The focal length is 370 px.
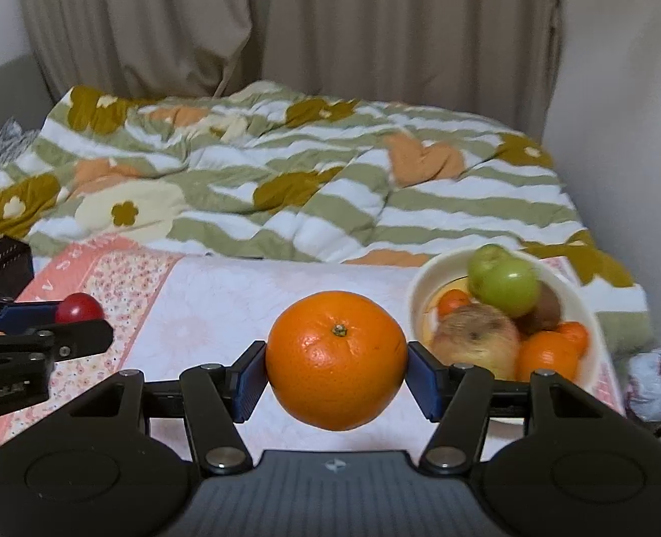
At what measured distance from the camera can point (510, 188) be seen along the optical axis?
82.3cm

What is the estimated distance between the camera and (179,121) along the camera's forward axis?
3.313ft

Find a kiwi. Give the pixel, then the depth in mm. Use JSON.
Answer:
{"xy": [547, 307], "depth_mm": 306}

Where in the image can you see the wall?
[656, 101]

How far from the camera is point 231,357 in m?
0.322

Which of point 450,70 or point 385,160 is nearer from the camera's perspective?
point 385,160

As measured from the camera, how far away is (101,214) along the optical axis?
0.728m

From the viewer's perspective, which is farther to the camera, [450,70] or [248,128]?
[450,70]

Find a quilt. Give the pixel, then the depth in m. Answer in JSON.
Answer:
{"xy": [279, 187], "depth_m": 0.801}

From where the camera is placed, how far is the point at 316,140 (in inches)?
38.85

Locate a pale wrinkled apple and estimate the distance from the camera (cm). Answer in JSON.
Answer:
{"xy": [474, 339], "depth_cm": 25.9}

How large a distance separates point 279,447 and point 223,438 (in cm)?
22.5

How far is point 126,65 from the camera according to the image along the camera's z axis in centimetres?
114.1

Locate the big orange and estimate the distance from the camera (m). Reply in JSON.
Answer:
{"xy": [337, 360], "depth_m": 0.115}

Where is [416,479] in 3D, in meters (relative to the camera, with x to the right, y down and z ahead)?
(0.014, 0.034, 0.052)

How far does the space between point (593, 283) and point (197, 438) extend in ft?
2.001

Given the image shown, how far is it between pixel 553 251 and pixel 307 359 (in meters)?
0.602

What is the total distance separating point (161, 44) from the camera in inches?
43.34

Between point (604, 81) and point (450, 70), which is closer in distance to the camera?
point (604, 81)

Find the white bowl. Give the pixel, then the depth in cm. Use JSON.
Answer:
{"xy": [416, 281], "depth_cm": 34.0}

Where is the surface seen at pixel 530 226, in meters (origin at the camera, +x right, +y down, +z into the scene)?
(0.437, -0.092, 0.735)

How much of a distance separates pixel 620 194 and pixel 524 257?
2.282 ft

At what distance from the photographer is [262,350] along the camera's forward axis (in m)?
0.131
